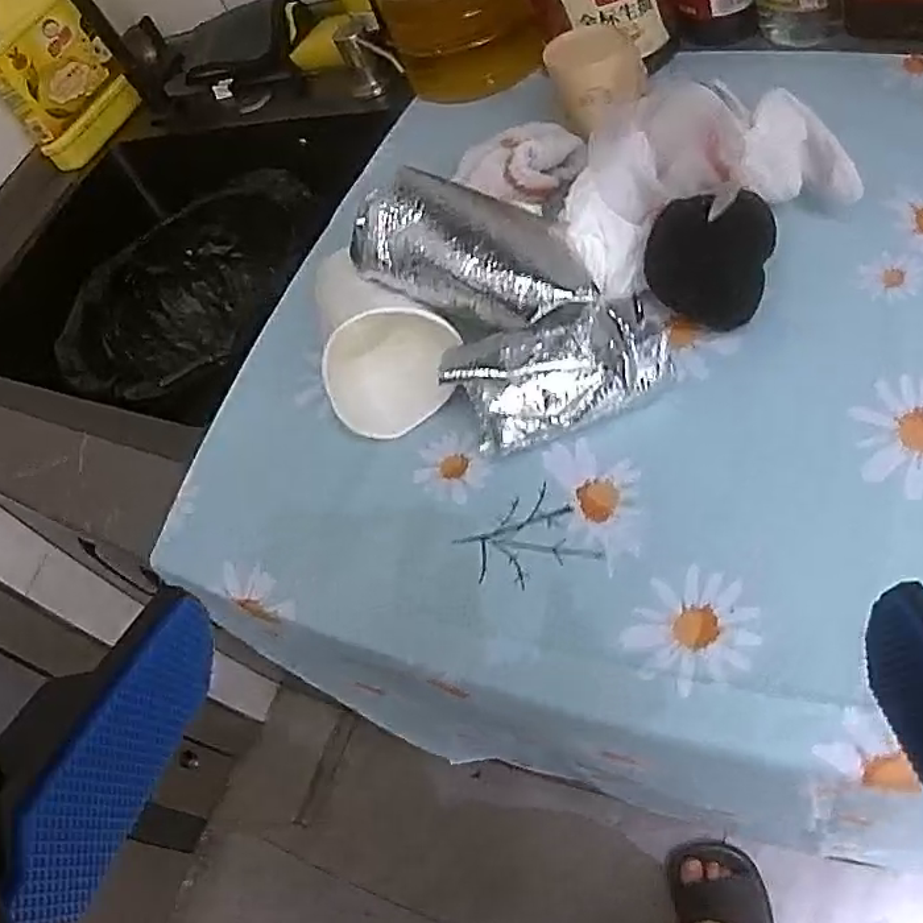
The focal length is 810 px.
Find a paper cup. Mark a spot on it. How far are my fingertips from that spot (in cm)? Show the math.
Where the fingertips would meet: at (539, 597), depth ≈ 12.9 cm
Paper cup: at (384, 388), depth ≈ 39.2 cm
Ahead = object depth − fingertip depth = 39.2 − 12.9 = 26.3 cm
Right of the fingertips ≈ -7.3 cm
Down from the fingertips ≈ -3.0 cm
Total distance = √(ahead² + right² + down²) = √(26.3² + (-7.3)² + (-3.0)²) = 27.5 cm
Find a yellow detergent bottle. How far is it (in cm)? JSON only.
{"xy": [54, 61], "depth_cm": 69.3}
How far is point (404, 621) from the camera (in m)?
0.347
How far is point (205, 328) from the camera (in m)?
0.771
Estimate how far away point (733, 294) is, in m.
0.361
